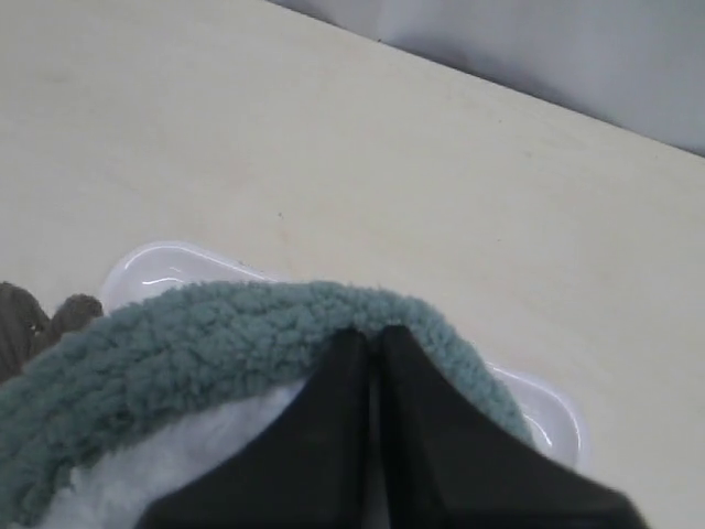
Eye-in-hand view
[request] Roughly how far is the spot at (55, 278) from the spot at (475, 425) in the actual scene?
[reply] Somewhere around 0.290 m.
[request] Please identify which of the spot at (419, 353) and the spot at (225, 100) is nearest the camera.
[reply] I'd say the spot at (419, 353).
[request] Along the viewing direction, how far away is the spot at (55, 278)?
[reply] It's roughly 0.303 m from the lens.
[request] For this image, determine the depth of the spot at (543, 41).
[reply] 0.348 m, roughly.
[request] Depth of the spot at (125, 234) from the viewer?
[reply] The depth is 0.316 m.
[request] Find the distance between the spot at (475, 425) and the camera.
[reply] About 0.076 m.
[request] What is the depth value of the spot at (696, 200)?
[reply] About 0.354 m from the camera.
